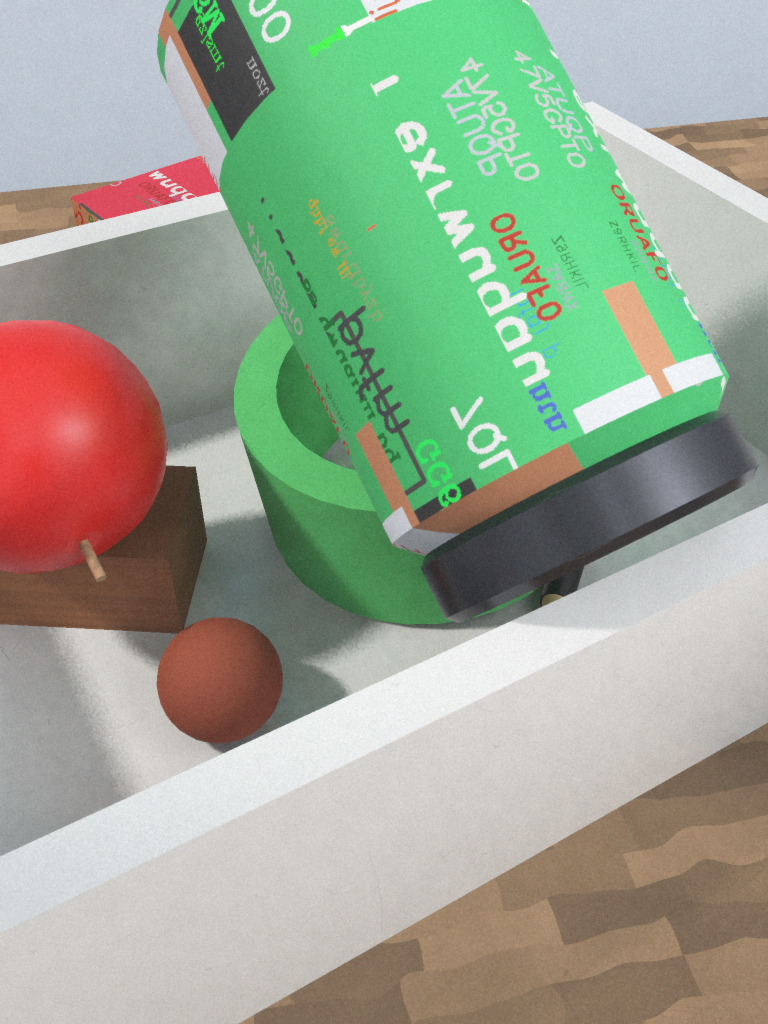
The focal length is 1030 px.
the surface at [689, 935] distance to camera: 22.6 cm
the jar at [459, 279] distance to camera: 17.8 cm
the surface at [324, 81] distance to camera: 18.4 cm
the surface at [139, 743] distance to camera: 25.8 cm
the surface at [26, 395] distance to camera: 21.9 cm
